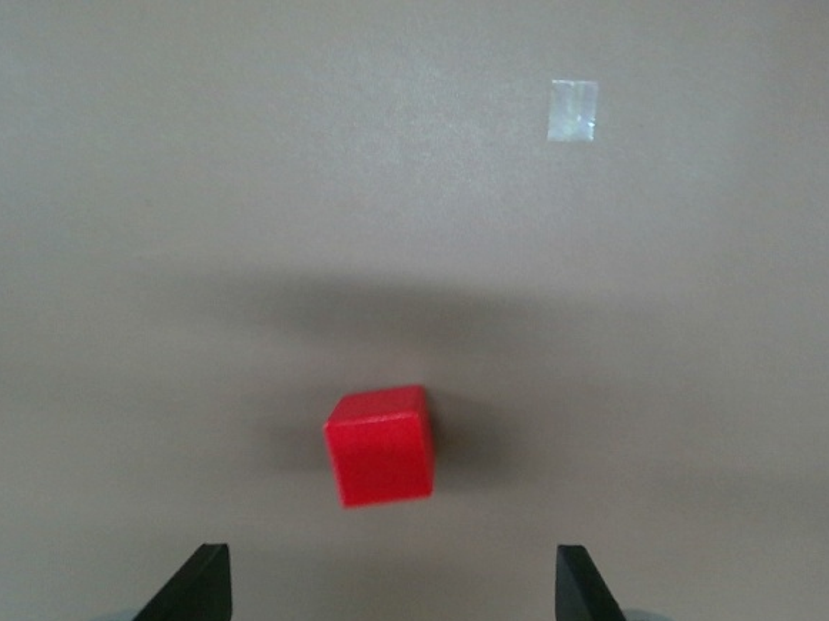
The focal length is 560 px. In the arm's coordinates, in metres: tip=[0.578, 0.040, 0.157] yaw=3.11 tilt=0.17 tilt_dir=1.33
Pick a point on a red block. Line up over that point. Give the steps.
Red block: pixel (380, 447)
Where the gripper would land: (419, 402)
Offset right in the image ~ -0.019 m
Offset up in the image ~ -0.020 m
Image right, in the arm's axes = (cos(yaw), sin(yaw)) = (cos(3.11), sin(3.11)) = (-1.000, 0.032)
Image up, in the arm's axes = (-sin(yaw), cos(yaw)) = (-0.032, -1.000)
Move = offset right * image right + offset up * image up = -0.019 * (-1.000, 0.032) + (-0.020) * (-0.032, -1.000) = (0.020, 0.019) m
Goal = tip + move = (0.578, 0.040) + (0.020, 0.019) = (0.598, 0.059) m
Length of the move = sqrt(0.020**2 + 0.019**2) = 0.028 m
Already lined up (within 0.02 m)? 0.028 >= 0.02, so no
